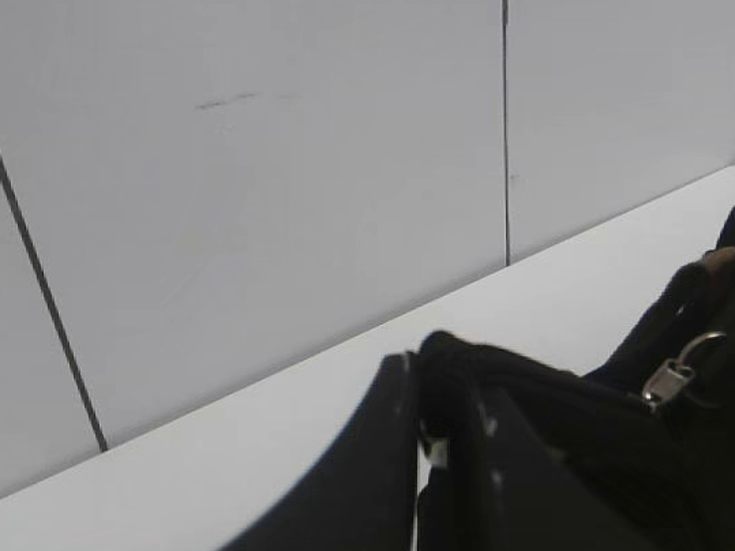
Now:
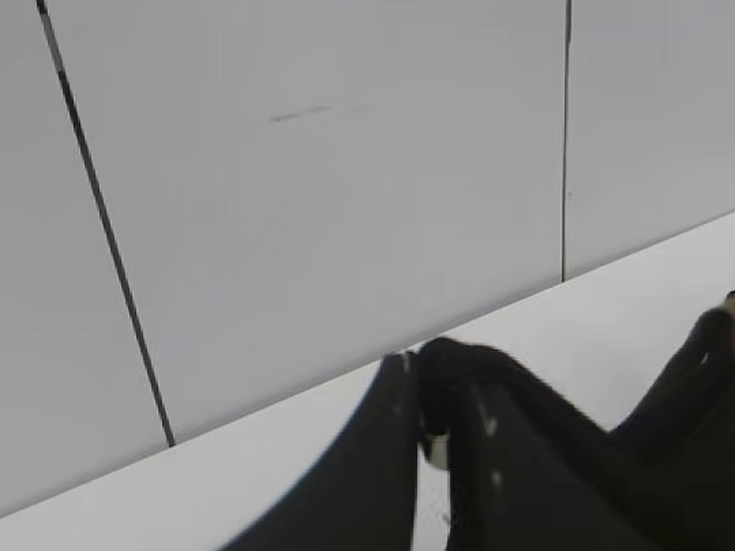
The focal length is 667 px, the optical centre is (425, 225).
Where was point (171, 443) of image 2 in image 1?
[103, 448]
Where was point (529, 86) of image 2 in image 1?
[467, 69]
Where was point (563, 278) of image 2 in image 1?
[509, 262]
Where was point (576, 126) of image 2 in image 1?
[516, 108]
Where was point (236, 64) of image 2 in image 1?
[155, 49]
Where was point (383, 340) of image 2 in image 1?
[328, 331]
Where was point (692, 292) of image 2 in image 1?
[633, 271]
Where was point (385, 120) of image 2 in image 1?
[318, 106]
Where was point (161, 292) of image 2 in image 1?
[85, 291]
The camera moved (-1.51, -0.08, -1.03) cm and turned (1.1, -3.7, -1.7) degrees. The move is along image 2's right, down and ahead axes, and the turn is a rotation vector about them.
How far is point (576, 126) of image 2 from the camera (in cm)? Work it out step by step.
Same point in image 1: (516, 108)
Lens distortion: small
Without the rotation = (516, 108) rotated by (-1.1, 3.7, 1.7) degrees = (563, 123)
Disparity in x = 563 - 576 = -13 px
Pixels from centre = 563 - 425 = 138 px
Depth = (focal length * move right - pixels from centre * move ahead) / disparity = (667 * (-1.51) - 138 * (-1.03)) / (-13) = (-1007.17 - (-142.14)) / (-13) = -865.03 / (-13) = 66.5 cm
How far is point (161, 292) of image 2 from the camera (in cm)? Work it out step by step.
Same point in image 1: (85, 291)
Lens distortion: small
Without the rotation = (85, 291) rotated by (-1.1, 3.7, 1.7) degrees = (135, 293)
Disparity in x = 135 - 161 = -26 px
Pixels from centre = 135 - 425 = -290 px
Depth = (focal length * move right - pixels from centre * move ahead) / disparity = (667 * (-1.51) - (-290) * (-1.03)) / (-26) = (-1007.17 - 298.7) / (-26) = -1305.87 / (-26) = 50.2 cm
